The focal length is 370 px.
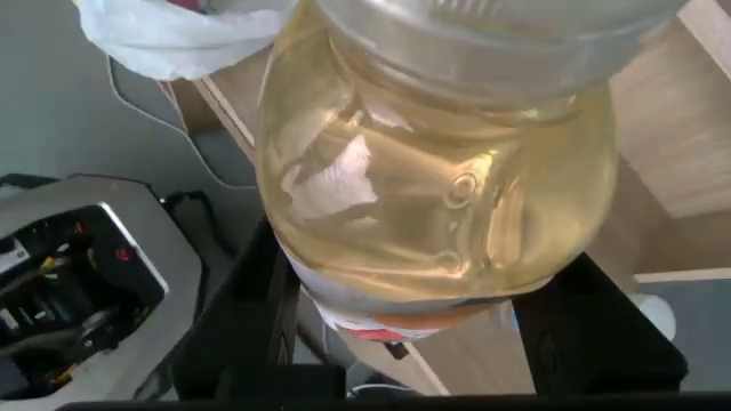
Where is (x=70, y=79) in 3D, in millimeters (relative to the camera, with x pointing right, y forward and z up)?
(-818, 1026, 347)

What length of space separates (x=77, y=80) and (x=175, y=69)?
34.43 inches

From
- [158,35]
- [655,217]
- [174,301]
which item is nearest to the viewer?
[158,35]

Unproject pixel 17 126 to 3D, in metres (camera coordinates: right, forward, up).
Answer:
(-0.896, 0.955, 0.201)

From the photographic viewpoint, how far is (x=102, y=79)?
1049 mm

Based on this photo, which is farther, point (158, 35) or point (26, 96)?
point (26, 96)

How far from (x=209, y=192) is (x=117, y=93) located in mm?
392

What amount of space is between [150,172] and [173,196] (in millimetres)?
97

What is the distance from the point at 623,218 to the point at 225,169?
0.946 meters

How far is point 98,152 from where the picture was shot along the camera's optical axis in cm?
99.0

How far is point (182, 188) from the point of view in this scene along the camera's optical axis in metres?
1.020

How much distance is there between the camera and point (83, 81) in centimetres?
103.3

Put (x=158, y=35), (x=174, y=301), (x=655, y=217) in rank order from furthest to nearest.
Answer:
(x=174, y=301) > (x=655, y=217) > (x=158, y=35)

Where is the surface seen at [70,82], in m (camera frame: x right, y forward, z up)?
(-0.816, 1.024, 0.336)

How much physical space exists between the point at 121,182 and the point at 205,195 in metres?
0.203

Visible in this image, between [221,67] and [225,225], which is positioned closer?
[221,67]

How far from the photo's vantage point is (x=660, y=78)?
43.7 cm

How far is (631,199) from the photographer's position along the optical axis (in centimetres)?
53.8

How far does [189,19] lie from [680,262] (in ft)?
2.119

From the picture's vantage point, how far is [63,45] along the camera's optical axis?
104.8cm

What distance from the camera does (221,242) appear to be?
39.59 inches

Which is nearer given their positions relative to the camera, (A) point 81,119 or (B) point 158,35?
(B) point 158,35

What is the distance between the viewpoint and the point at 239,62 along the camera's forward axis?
45.0 cm
